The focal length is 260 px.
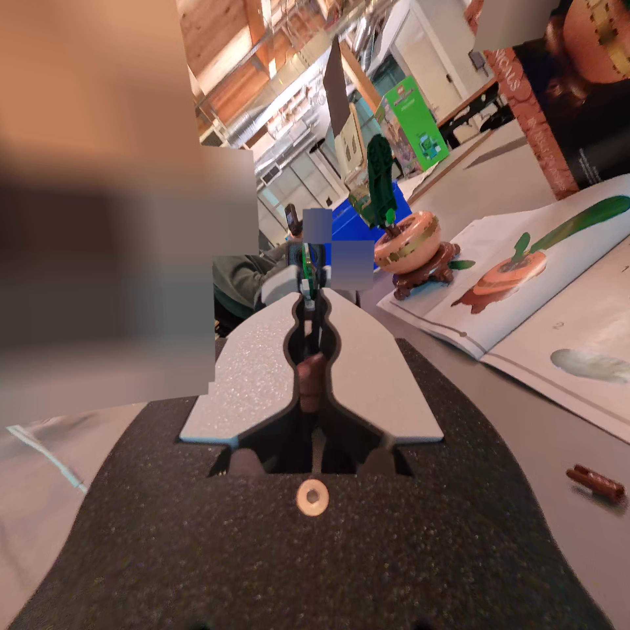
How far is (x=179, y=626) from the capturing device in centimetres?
3.6

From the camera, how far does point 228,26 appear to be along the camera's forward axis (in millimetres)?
3369

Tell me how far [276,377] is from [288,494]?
1.32 inches

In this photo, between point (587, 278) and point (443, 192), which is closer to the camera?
point (587, 278)

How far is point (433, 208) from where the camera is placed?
548 millimetres

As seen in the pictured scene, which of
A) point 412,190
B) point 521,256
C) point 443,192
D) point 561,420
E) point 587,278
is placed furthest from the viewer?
point 412,190

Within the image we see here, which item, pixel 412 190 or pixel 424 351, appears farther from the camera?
pixel 412 190

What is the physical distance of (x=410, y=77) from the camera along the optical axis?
78.1cm

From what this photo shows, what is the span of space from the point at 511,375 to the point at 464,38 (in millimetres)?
6627

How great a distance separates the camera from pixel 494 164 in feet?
1.634

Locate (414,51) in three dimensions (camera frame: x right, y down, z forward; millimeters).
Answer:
(1834, -4832, 4851)

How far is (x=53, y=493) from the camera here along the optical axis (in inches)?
6.24

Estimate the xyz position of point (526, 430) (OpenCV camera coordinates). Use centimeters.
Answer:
(10.7, 5.8, 13.4)

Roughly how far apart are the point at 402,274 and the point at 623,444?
230mm

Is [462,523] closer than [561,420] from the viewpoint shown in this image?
Yes

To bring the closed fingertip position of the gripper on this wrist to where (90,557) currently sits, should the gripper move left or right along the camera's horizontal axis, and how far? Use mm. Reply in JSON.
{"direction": "left", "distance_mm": 37}

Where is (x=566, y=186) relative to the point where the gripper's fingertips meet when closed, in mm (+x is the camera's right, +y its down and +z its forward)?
(240, -111, 107)

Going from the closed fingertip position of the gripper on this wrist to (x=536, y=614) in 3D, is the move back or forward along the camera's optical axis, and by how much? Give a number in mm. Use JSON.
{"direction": "back", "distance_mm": 106}

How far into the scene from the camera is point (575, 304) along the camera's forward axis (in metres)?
0.164

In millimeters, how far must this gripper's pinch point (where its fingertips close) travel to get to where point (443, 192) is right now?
589

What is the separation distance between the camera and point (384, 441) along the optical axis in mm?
63

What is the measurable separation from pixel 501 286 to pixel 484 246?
0.116 m

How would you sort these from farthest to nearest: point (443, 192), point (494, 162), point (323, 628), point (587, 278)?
point (443, 192) > point (494, 162) > point (587, 278) > point (323, 628)

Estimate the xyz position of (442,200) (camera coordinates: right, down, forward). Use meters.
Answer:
(0.263, -0.236, 0.546)

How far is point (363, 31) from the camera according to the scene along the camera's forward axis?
3854mm

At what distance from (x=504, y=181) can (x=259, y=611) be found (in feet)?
1.720

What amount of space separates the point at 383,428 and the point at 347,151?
1328 mm
